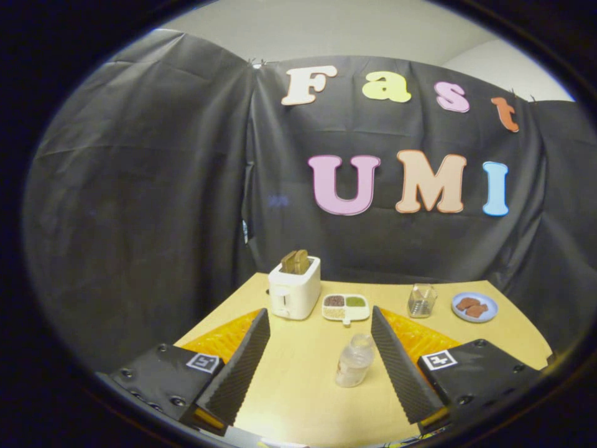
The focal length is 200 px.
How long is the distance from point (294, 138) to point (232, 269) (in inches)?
29.71

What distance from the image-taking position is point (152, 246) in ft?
1.945

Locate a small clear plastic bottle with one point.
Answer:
(354, 361)

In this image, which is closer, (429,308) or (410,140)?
(429,308)

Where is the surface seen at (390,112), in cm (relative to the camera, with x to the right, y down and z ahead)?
(40.7, -60.7, 74.9)

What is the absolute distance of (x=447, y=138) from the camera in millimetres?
697

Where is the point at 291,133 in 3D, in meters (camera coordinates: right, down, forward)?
(-0.044, -0.496, 0.891)

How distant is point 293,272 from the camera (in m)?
0.597

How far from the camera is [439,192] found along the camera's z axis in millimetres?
756

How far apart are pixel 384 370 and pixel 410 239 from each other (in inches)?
26.32

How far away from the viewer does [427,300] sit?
51.6cm

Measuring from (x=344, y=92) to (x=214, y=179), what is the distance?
0.772 metres

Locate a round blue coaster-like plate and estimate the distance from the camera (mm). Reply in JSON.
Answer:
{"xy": [474, 308], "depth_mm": 446}

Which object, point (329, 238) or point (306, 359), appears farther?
point (329, 238)

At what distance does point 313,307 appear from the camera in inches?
23.81

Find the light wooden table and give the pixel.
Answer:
(302, 386)

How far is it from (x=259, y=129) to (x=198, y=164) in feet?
1.221

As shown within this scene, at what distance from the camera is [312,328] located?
51.7 centimetres

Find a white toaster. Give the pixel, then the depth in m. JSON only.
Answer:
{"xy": [293, 289], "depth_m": 0.526}

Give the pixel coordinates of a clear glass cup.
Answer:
(421, 301)

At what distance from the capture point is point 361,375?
0.821 feet
